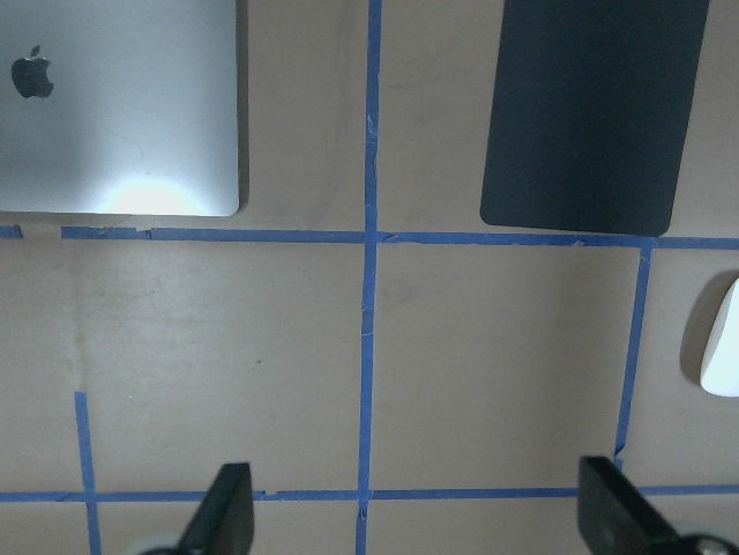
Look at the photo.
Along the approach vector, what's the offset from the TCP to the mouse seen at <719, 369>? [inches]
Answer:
~12.0 in.
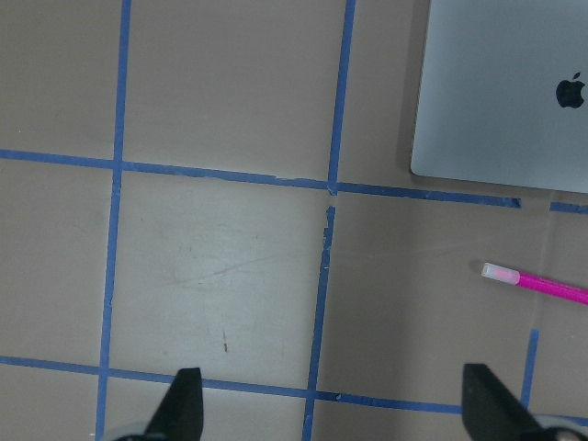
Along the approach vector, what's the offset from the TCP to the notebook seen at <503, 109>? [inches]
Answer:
~11.8 in.
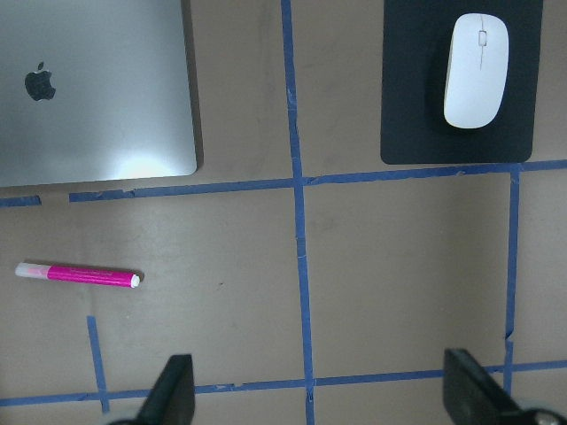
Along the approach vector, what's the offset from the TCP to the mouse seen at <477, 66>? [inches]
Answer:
~10.4 in.
